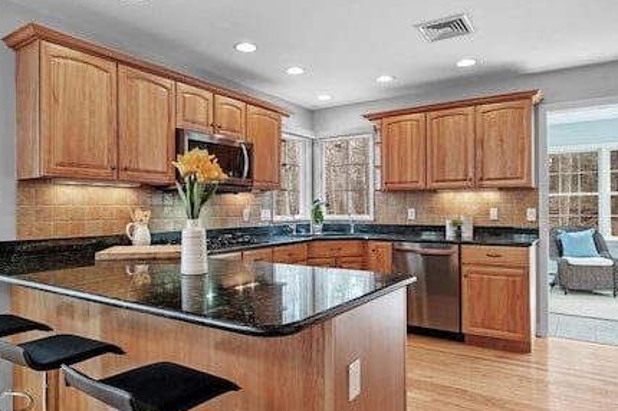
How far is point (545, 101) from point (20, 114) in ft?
14.1

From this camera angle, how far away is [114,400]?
1156 millimetres

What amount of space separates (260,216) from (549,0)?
321cm

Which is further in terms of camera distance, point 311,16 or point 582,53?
point 582,53

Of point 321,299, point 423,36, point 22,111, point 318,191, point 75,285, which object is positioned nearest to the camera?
point 321,299

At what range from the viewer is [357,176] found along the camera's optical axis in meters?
5.60

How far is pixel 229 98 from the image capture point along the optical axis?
4004mm

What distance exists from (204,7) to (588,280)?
6.06m

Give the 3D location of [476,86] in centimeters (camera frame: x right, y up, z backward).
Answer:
(169, 119, -463)

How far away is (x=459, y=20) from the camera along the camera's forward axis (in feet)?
10.3

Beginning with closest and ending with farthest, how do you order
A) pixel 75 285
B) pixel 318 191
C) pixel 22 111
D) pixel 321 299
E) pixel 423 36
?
pixel 321 299 < pixel 75 285 < pixel 22 111 < pixel 423 36 < pixel 318 191

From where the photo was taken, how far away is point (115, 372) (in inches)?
80.2

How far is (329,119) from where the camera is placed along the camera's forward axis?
18.8ft

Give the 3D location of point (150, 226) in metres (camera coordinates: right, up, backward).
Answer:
(-1.30, -0.17, -3.67)

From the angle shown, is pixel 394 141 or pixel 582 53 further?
pixel 394 141

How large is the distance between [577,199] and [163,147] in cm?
644

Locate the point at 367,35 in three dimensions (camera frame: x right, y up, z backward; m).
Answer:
(0.43, 1.25, -3.39)

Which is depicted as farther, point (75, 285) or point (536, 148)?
point (536, 148)

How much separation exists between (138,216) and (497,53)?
3166 mm

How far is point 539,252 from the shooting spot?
4.33 metres

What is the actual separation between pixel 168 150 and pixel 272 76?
1461mm

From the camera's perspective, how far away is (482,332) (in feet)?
13.2

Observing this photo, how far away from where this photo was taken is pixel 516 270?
3.91 metres
